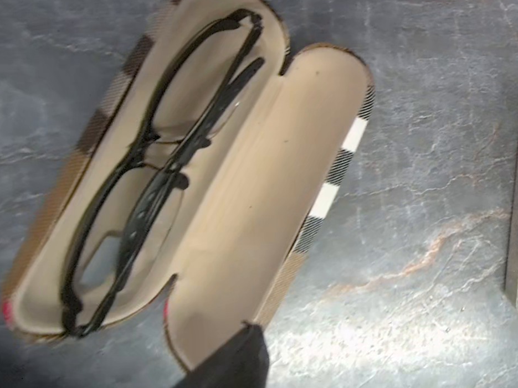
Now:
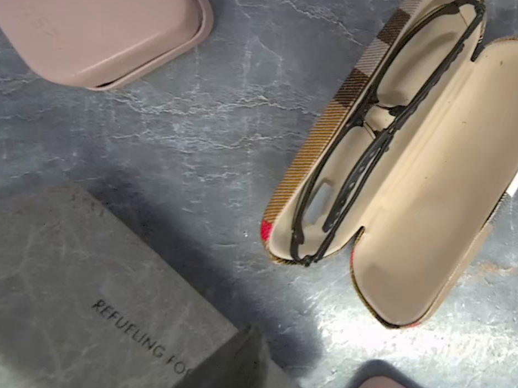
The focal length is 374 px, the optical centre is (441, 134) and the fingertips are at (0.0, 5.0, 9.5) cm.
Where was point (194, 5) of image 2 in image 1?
out of view
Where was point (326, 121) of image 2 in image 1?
[68, 173]
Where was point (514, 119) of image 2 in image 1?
[324, 133]
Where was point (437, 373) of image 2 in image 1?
out of view
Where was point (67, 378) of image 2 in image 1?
out of view
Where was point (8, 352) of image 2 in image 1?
out of view
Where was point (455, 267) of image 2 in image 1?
[262, 303]
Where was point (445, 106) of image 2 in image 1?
[254, 128]
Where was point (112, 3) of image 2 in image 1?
out of view
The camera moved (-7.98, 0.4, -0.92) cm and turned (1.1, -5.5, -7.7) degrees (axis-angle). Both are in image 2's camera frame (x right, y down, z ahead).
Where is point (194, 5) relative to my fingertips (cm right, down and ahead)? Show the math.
Match in image 1: out of view, so can't triangulate
Depth ~ 17.4 cm
Right of the camera ~ -11.5 cm
Down from the camera ~ -5.6 cm
Offset = (right, down, depth) - fingertips = (-11.5, -5.6, 17.4) - (0.0, 5.0, 9.5) = (-11.5, -10.6, 7.9) cm
Is that point where the fingertips would close? no
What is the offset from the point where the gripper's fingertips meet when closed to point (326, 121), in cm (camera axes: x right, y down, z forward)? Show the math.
Match in image 1: (68, 173)
Lens distortion: small
Without the rotation = (68, 173) rotated by (-1.1, 5.5, 7.7) degrees = (131, 133)
Parallax in x = 131 - 326 = -195 px
Pixels from centre = 131 - 441 = -310 px
Depth = (focal length * move right - pixels from centre * move ahead) / parallax = (374 * (-7.98) - (-310) * (-0.92)) / (-195) = (-2984.52 - 285.2) / (-195) = -3269.72 / (-195) = 16.8 cm
Right of the camera = (x - centre x) * depth / focal length = (326 - 441) * 16.8 / 374 = -5.2 cm
Down from the camera = (y - centre y) * depth / focal length = (121 - 134) * 16.8 / 374 = -0.6 cm
Offset = (right, down, depth) - fingertips = (-5.2, -0.6, 16.8) - (0.0, 5.0, 9.5) = (-5.2, -5.6, 7.3) cm
Is that point where the fingertips would close? no
